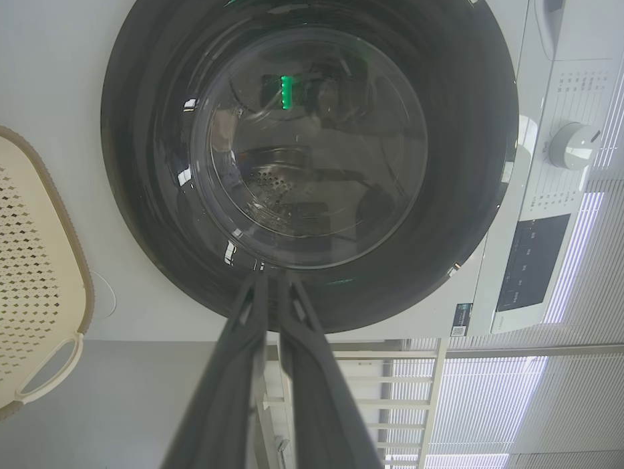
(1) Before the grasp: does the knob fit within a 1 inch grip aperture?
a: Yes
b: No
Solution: b
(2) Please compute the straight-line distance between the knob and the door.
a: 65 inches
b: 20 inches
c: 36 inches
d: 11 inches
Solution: b
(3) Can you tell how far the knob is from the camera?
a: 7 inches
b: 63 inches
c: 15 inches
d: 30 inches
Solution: c
